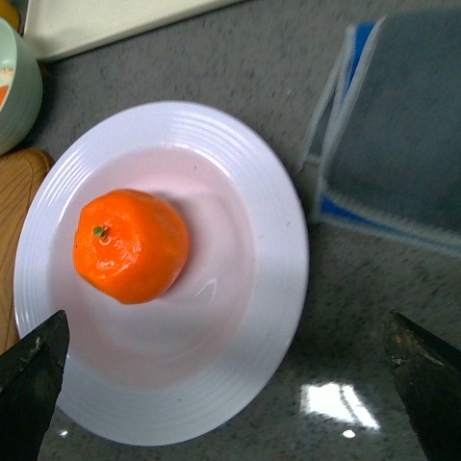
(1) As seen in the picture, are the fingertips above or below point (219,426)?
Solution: above
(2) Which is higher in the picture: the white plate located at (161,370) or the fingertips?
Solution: the fingertips
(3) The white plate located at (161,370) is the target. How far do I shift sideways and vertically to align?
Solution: left: 24 millimetres, down: 121 millimetres
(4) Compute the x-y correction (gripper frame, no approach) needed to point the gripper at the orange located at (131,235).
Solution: left: 40 millimetres, down: 42 millimetres
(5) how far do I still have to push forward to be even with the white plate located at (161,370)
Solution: 87 millimetres
